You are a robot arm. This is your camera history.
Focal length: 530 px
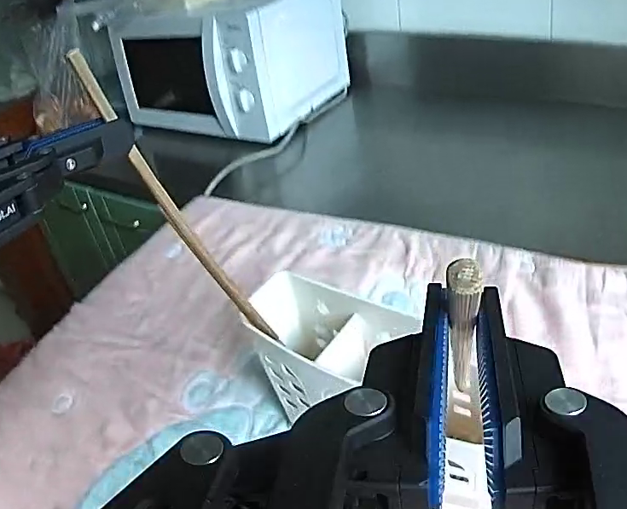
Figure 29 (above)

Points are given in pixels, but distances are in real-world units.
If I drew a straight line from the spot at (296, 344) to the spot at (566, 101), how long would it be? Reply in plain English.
The segment joining the spot at (296, 344) and the spot at (566, 101) has a length of 80.3 centimeters.
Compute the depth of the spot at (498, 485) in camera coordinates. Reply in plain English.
The camera depth at the spot at (498, 485) is 7.0 centimeters.
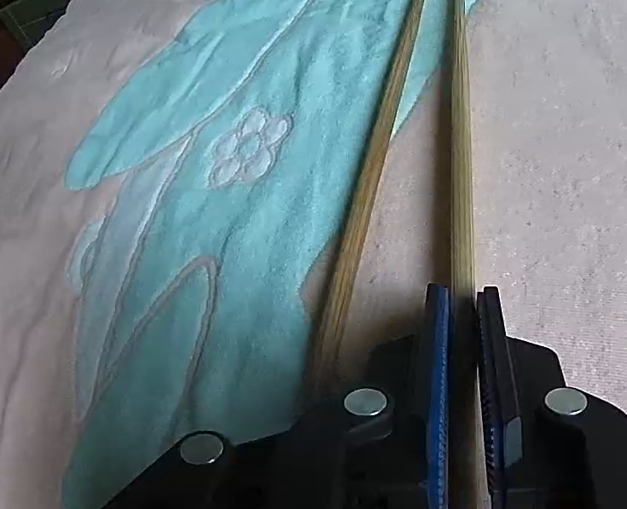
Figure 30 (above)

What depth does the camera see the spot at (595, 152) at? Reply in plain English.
The spot at (595, 152) is at a depth of 13.9 centimeters.
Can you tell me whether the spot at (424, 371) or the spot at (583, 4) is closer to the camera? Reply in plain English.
Of the spot at (583, 4) and the spot at (424, 371), the one nearer the lens is the spot at (424, 371).
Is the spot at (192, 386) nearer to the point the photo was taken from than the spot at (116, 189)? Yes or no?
yes
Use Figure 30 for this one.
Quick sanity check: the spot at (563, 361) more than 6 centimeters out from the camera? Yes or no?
yes
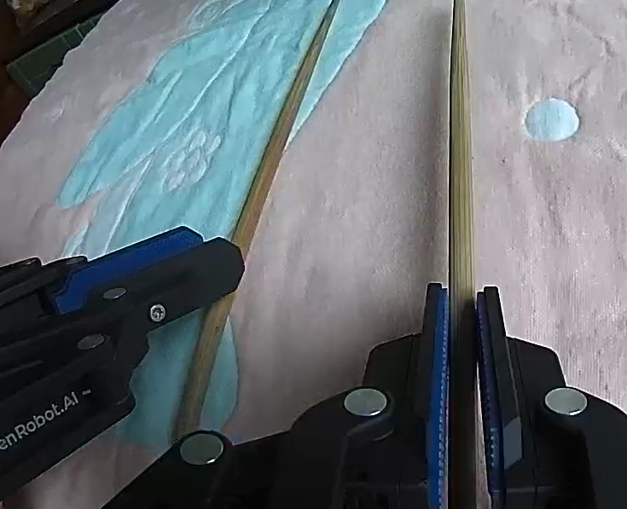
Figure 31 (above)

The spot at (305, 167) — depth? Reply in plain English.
Looking through the camera, the spot at (305, 167) is about 20.9 centimeters away.
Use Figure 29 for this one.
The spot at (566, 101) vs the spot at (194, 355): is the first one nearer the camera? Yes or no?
no
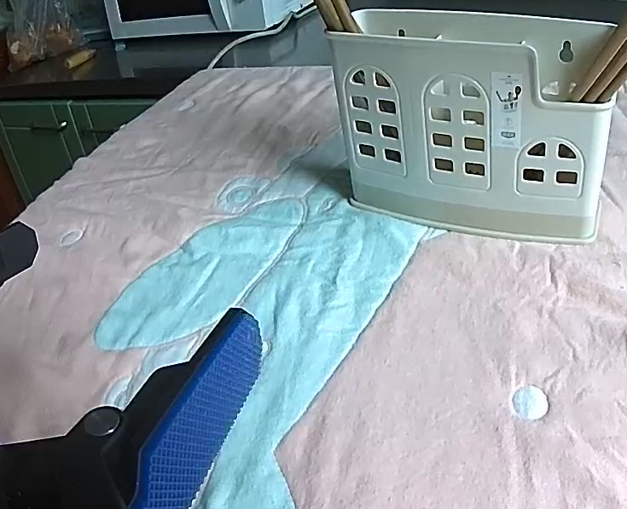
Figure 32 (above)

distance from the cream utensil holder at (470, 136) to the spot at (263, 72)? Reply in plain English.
Going straight from the cream utensil holder at (470, 136) to the spot at (263, 72) covers 45.8 centimeters.
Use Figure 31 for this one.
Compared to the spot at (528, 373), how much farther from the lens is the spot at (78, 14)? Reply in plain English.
Relative to the spot at (528, 373), the spot at (78, 14) is further back by 80.7 centimeters.
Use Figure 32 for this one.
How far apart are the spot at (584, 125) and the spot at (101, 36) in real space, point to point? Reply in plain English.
A straight line from the spot at (584, 125) to the spot at (101, 36) would be 118.8 centimeters long.
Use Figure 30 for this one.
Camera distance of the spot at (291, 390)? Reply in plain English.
The camera is separated from the spot at (291, 390) by 14.4 centimeters.
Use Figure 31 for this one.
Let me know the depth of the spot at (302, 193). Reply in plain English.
From where the picture was taken, the spot at (302, 193) is about 20.1 centimeters away.
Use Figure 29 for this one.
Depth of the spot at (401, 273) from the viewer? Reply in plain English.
The distance from the camera to the spot at (401, 273) is 59.8 centimeters.
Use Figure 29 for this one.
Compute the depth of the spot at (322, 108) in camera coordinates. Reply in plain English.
The camera is separated from the spot at (322, 108) by 105.7 centimeters.
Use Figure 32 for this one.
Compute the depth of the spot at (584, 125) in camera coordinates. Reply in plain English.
The camera sees the spot at (584, 125) at a depth of 27.8 centimeters.
